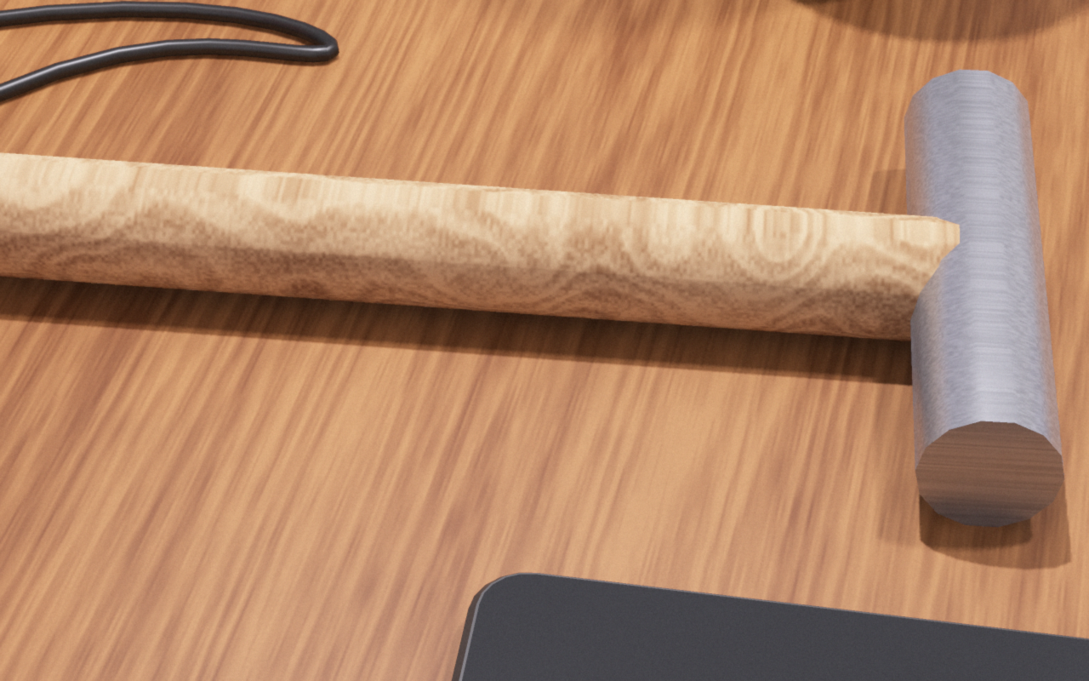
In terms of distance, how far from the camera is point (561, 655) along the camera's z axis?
16.81 inches

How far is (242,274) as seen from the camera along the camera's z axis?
1.627 feet

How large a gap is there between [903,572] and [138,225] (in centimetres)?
16.4

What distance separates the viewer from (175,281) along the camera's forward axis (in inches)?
19.68

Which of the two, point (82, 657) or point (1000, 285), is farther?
point (1000, 285)

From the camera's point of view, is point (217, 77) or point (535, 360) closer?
point (535, 360)

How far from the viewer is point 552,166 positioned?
545 mm

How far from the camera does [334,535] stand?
18.07 inches

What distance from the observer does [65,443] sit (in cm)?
47.6

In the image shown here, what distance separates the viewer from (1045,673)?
426 mm

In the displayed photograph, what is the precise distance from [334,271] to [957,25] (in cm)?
17.9

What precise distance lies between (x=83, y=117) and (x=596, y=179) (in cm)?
11.5

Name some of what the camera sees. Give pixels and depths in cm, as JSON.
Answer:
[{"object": "hammer", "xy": [636, 266], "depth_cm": 48.8}]

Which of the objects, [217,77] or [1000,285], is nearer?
[1000,285]

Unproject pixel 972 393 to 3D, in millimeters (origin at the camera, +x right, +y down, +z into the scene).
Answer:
(78, 10, 453)

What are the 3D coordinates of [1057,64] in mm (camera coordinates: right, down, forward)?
(119, -64, 578)

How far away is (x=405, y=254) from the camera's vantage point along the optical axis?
1.610 feet

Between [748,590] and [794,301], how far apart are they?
6.6cm
